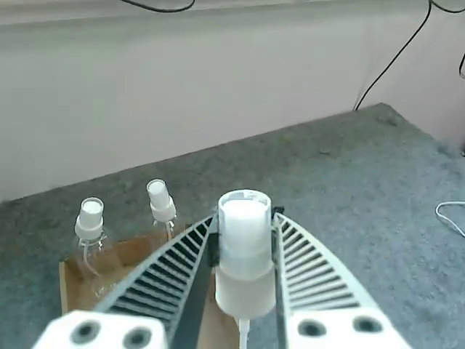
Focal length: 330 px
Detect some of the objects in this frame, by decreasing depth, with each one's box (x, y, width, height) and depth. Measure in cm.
cardboard box: [59, 237, 180, 112]; 34.6 cm
clear spray bottle: [74, 198, 48, 100]; 34.2 cm
clear spray bottle: [147, 179, 39, 71]; 33.2 cm

